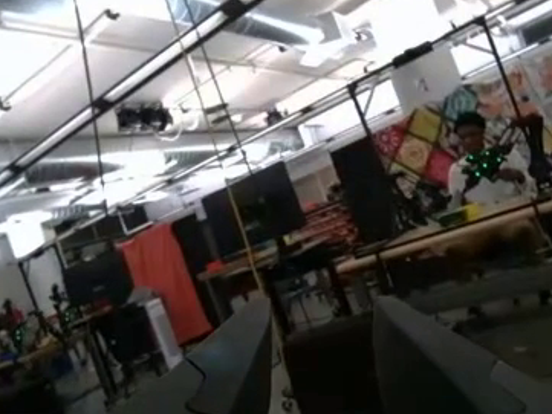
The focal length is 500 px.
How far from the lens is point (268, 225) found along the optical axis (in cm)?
273.2

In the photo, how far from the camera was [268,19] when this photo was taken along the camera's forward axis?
365.9cm

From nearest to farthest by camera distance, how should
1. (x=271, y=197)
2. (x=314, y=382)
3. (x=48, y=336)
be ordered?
(x=314, y=382) → (x=271, y=197) → (x=48, y=336)

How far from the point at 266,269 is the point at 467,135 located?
4.628 feet

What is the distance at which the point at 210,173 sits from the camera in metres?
4.80

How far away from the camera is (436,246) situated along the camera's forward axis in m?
2.43

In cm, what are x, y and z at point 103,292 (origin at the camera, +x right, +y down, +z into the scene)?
(-139.0, 69.1, 397.0)

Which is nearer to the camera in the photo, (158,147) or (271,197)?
(271,197)

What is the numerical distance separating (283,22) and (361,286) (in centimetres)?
212.0

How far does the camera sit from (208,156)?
4.81 metres

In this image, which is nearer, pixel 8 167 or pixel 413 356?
pixel 413 356

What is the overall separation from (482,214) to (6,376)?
3.84 meters

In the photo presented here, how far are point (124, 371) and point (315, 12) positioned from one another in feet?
11.11

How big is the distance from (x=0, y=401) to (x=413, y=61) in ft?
13.43

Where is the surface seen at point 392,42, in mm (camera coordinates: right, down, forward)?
(1049, -1487, 4579)

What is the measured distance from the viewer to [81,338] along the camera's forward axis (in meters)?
3.97

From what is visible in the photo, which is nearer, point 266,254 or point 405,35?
point 266,254

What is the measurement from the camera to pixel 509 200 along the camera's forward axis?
244.3 centimetres

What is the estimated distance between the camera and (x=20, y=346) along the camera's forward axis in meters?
4.15

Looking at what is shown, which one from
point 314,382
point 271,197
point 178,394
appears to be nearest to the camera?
point 178,394

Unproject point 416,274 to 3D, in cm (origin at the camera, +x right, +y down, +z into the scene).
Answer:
(73.9, 35.6, 260.7)

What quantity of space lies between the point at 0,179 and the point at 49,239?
0.71m

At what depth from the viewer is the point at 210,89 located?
178.35 inches
